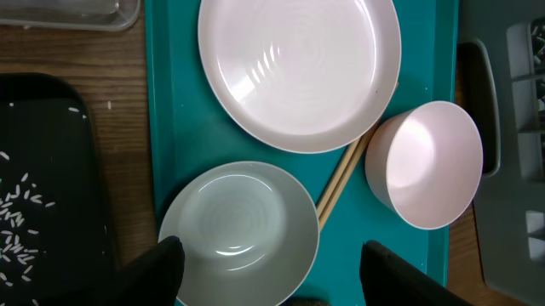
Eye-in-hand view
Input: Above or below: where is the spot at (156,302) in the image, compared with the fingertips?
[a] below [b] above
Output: [a]
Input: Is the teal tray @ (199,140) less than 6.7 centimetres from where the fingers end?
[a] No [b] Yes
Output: [a]
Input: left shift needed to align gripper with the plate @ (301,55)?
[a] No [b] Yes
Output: [a]
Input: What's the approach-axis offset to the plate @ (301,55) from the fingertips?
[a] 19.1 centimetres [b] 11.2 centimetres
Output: [a]
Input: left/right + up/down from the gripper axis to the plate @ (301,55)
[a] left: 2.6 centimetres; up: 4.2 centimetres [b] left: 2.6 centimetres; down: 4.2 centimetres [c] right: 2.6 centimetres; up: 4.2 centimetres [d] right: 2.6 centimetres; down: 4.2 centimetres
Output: [c]
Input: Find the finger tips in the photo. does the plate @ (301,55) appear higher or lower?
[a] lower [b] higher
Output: [b]
